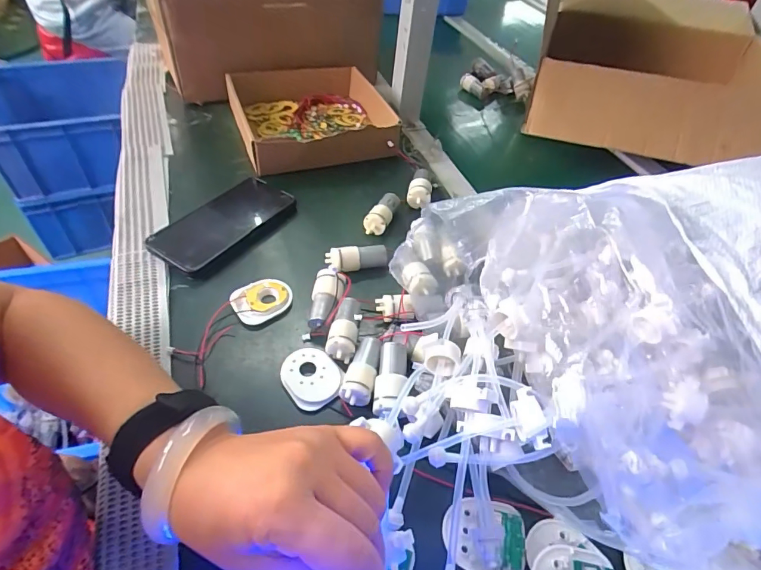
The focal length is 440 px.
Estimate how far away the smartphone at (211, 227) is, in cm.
50.4
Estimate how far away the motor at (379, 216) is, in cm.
53.8
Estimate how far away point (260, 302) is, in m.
0.440
